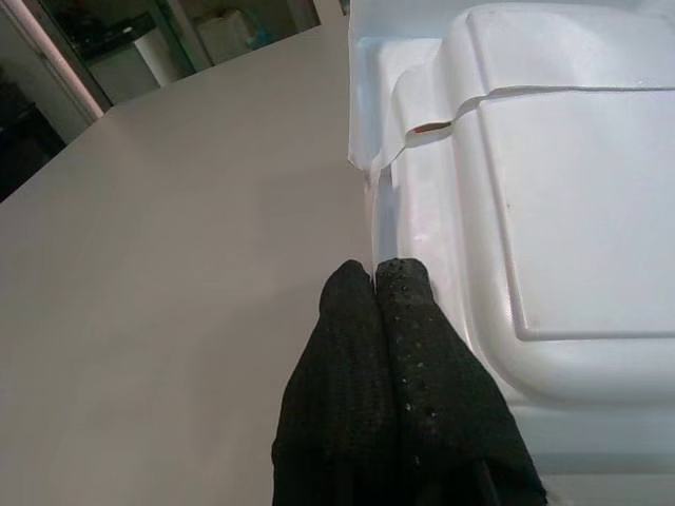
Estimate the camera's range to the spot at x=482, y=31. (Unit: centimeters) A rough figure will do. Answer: 12 centimeters
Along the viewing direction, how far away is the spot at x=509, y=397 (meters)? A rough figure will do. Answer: 0.08 meters
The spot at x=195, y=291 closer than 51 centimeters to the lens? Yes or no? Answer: yes
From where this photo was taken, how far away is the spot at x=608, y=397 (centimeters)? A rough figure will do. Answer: 7 centimeters
